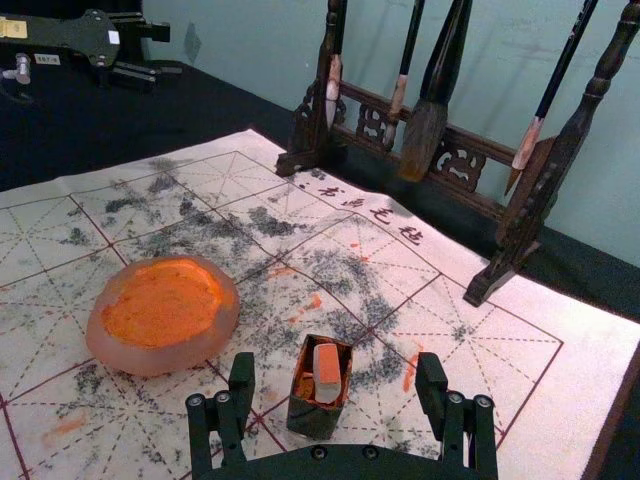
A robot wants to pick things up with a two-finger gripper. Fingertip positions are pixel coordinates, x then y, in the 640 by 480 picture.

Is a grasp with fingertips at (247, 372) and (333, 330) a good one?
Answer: No

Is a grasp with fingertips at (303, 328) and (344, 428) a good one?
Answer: Yes

